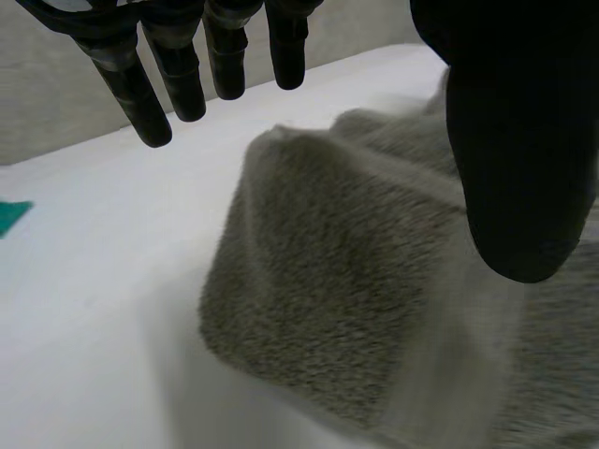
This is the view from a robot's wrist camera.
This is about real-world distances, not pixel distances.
How far apart, point to point, are pixel x=36, y=95 and pixel x=128, y=421?
Answer: approximately 64.2 cm
Looking at this photo, is pixel x=44, y=249 or pixel x=36, y=95 farther from where the picture was taken?
Answer: pixel x=36, y=95
Estimate the camera's range to pixel x=104, y=387.
Answer: approximately 21.1 cm
the depth at pixel x=124, y=334?
Answer: approximately 24.2 cm
Depth reading at pixel x=57, y=161?
Answer: approximately 59.2 cm
Is pixel x=128, y=421 more distant from the camera than 30 cm?
Answer: no
From where this photo was taken, how far away is pixel x=355, y=72?
Answer: approximately 73.6 cm
